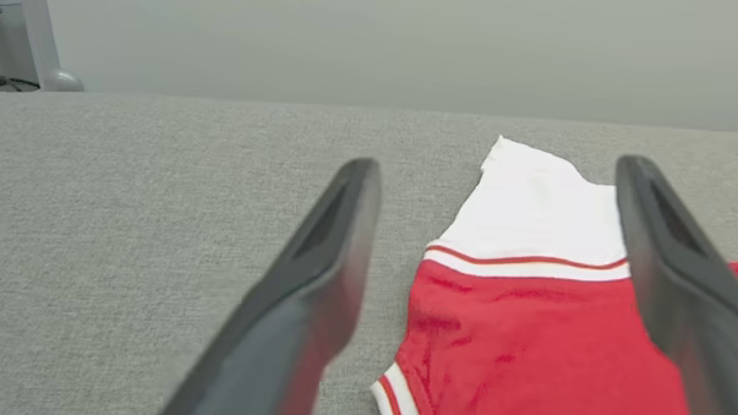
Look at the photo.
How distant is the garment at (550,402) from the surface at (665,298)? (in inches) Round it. 8 in.
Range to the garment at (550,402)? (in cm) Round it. 26 cm.
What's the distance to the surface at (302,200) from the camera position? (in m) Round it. 0.37 m.
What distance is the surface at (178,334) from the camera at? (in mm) 293 mm.
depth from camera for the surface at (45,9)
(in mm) 727 mm.
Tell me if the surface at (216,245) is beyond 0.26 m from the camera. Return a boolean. True
